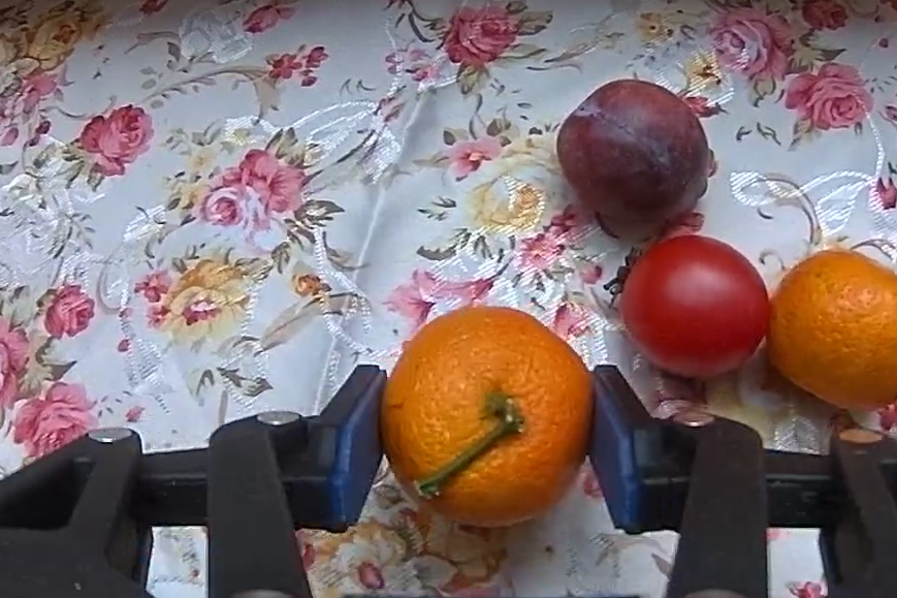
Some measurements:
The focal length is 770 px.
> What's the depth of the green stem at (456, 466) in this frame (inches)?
Looks like 4.9 in.
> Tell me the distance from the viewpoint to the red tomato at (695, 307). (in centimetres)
17.4 cm, roughly.
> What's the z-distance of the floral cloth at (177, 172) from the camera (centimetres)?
Maybe 21.6 cm.
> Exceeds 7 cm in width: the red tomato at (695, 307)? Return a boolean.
False
